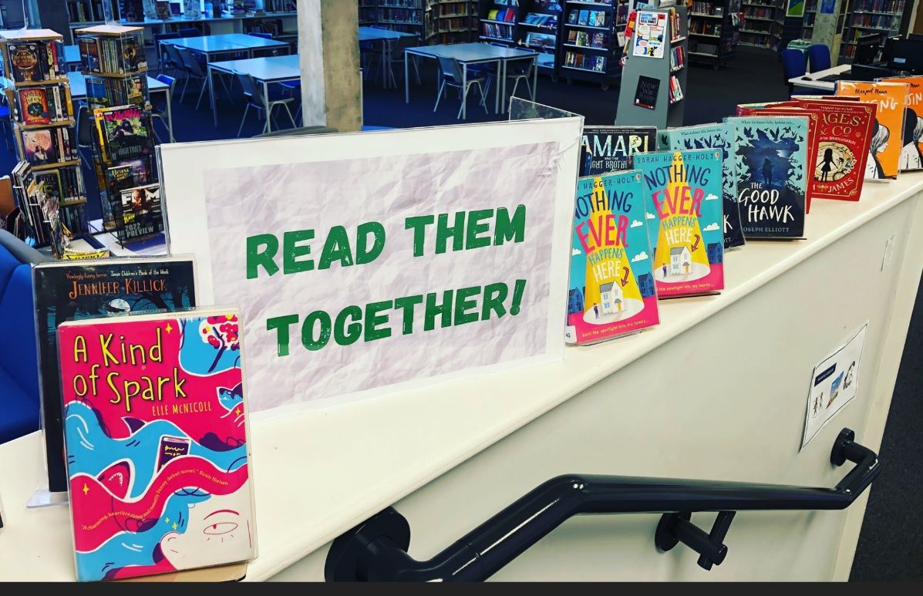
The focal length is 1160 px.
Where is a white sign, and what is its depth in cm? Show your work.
Position in the image: (381, 250)
Endpoints: (174, 250), (566, 247)
Apparent size = sqrt((566 - 174)^2 + (250 - 247)^2) = 392 px
Actual size: about 42.5 cm
Distance = focal length * actual size / apparent size = 1160 * 42.5 / 392 = 125.8 cm
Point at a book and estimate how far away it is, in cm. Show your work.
Position in the image: (157, 442)
Endpoints: (151, 314), (163, 572)
Apparent size = sqrt((163 - 151)^2 + (572 - 314)^2) = 258 px
Actual size: about 23.3 cm
Distance = focal length * actual size / apparent size = 1160 * 23.3 / 258 = 104.8 cm
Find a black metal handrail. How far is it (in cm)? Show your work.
Position in the image: (579, 498)
Endpoints: (325, 567), (879, 470)
Apparent size = sqrt((879 - 325)^2 + (567 - 470)^2) = 562 px
Actual size: about 59.2 cm
Distance = focal length * actual size / apparent size = 1160 * 59.2 / 562 = 122.2 cm
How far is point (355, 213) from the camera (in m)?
1.23
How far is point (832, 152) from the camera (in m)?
1.95
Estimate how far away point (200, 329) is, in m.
1.05
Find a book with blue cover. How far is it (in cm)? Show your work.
Position in the image: (609, 260)
Endpoints: (608, 338), (613, 173)
Apparent size = sqrt((613 - 608)^2 + (338 - 173)^2) = 165 px
Actual size: about 20.3 cm
Distance = focal length * actual size / apparent size = 1160 * 20.3 / 165 = 142.7 cm
